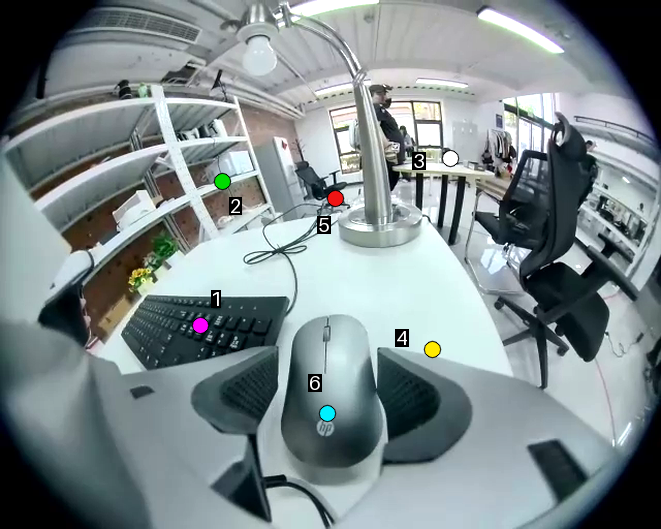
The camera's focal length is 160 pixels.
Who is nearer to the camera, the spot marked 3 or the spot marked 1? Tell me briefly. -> It's the spot marked 1.
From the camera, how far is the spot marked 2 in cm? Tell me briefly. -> Approximately 118.5 cm.
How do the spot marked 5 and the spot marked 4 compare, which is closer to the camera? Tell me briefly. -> I'd say the spot marked 4.
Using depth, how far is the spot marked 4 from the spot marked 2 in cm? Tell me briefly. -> I'd say 176.8 cm.
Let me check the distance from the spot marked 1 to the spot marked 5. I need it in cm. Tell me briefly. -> Around 336.4 cm, point to point.
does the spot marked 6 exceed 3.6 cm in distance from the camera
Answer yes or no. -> yes
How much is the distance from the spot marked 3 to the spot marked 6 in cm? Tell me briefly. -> roughly 616.3 cm
